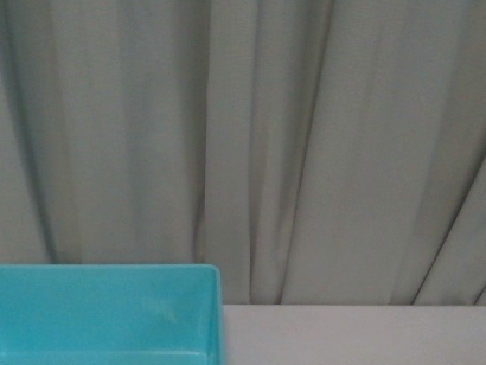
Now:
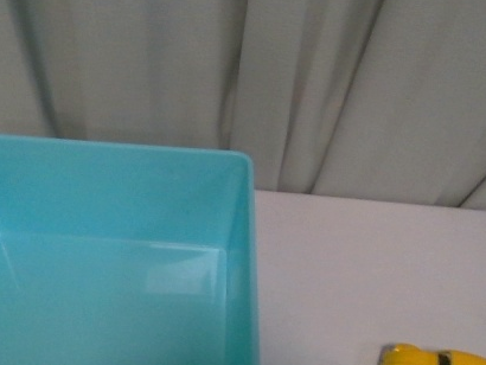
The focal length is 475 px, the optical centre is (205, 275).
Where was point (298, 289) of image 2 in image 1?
out of view
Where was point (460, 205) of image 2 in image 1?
[412, 303]
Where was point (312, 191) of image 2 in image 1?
[280, 301]
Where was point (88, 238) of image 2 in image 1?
[83, 352]
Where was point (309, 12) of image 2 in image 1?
[252, 158]
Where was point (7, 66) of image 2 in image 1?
[18, 215]
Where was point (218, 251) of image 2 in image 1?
[199, 354]
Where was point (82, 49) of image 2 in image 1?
[78, 198]
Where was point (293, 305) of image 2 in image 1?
out of view
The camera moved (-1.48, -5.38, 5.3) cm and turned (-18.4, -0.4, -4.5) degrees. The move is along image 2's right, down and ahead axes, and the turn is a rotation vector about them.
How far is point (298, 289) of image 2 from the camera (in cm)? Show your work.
In image 1: out of view, so can't triangulate
Depth: about 41.6 cm
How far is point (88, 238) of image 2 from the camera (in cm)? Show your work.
In image 1: (83, 352)
Lens distortion: small
With the camera's turn undone = (83, 352) rotated by (18.4, 0.4, 4.5) degrees = (87, 189)
Shift in y = 189 - 238 = -49 px
Pixels from centre = 189 - 275 = -86 px
Depth = (focal length * move down - pixels from centre * move ahead) / shift = (475 * (-5.38) - (-86) * 5.3) / (-49) = (-2555.5 - (-455.8)) / (-49) = -2099.7 / (-49) = 42.9 cm
